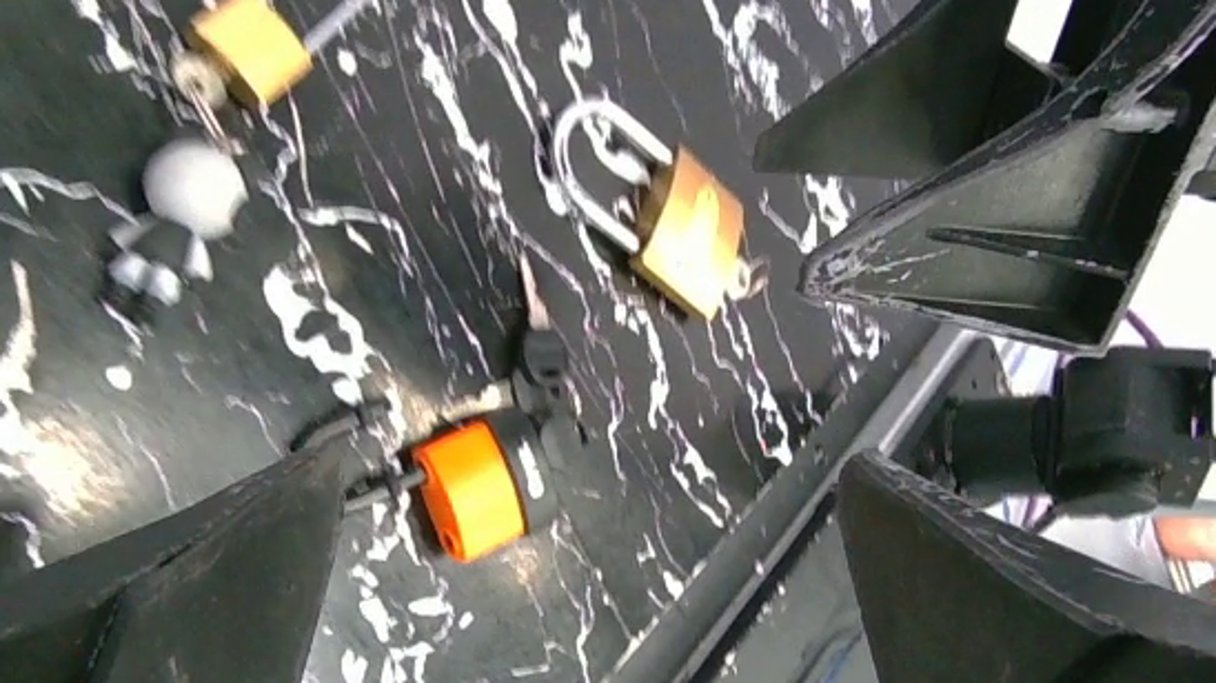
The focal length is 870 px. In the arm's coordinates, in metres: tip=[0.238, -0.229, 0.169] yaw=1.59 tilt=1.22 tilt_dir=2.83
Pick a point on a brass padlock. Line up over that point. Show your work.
Brass padlock: pixel (680, 245)
Where the gripper would land: (247, 507)
Offset right in the image ≈ 0.173 m
Offset up in the image ≈ 0.125 m
Image right, in the arm's axes = (cos(yaw), sin(yaw)) = (cos(1.59), sin(1.59)) = (-0.019, 1.000)
Image up, in the arm's axes = (-sin(yaw), cos(yaw)) = (-1.000, -0.019)
Move = offset right * image right + offset up * image up = 0.173 * (-0.019, 1.000) + 0.125 * (-1.000, -0.019) = (-0.128, 0.171) m
Goal = tip + move = (0.238, -0.229) + (-0.128, 0.171) = (0.110, -0.058) m
Distance to move = sqrt((-0.128)^2 + 0.171^2) = 0.214 m
Lined up before moving (within 0.02 m)? 0.214 >= 0.02, so no
